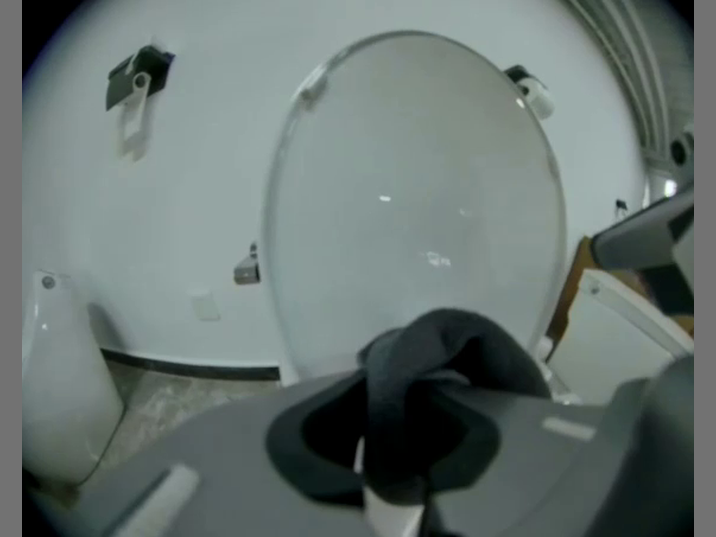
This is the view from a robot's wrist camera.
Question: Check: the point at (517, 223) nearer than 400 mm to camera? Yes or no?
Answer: Yes.

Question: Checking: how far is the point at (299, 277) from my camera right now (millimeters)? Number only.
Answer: 146

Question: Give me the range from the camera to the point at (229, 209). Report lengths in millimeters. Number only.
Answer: 378

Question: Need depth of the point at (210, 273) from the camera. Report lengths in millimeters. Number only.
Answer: 422

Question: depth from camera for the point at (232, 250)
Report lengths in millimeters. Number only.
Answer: 413

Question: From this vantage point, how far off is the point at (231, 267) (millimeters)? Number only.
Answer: 427

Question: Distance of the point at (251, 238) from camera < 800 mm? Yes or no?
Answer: Yes.

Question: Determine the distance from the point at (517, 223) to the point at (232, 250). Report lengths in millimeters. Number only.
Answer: 570

